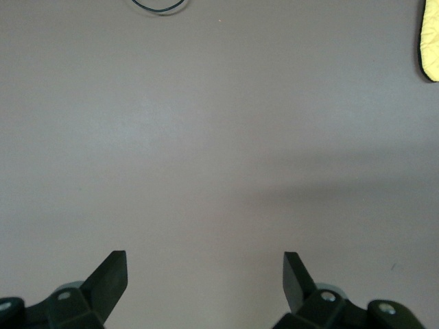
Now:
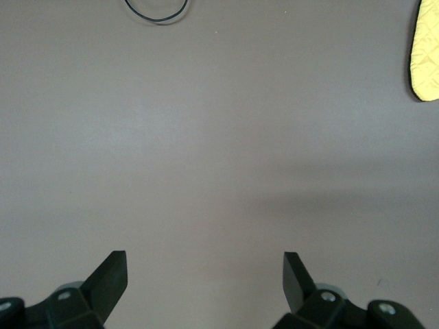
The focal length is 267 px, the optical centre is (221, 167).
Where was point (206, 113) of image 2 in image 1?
[212, 103]
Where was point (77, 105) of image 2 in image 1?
[82, 101]
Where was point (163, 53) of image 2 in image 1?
[167, 44]
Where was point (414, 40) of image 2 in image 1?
[424, 19]
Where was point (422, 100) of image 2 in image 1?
[433, 80]
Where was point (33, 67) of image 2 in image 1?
[36, 64]
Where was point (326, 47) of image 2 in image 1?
[333, 31]
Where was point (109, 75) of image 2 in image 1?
[113, 69]
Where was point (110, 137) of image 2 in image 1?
[116, 132]
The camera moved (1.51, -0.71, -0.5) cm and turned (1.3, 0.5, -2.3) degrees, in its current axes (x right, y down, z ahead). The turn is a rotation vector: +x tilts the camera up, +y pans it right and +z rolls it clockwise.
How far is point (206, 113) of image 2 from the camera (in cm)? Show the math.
In image 1: (212, 103)
Lens distortion: small
Without the rotation = (212, 103) rotated by (-1.3, -0.5, 2.3) degrees = (212, 109)
Shift in x = 212 - 206 = 6 px, too small to triangulate
Depth ≈ 59.0 cm
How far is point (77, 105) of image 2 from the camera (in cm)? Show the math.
In image 1: (82, 101)
Lens distortion: small
Without the rotation = (82, 101) rotated by (-1.3, -0.5, 2.3) degrees = (82, 102)
Shift in x = 82 - 77 = 5 px, too small to triangulate
Depth ≈ 59.2 cm
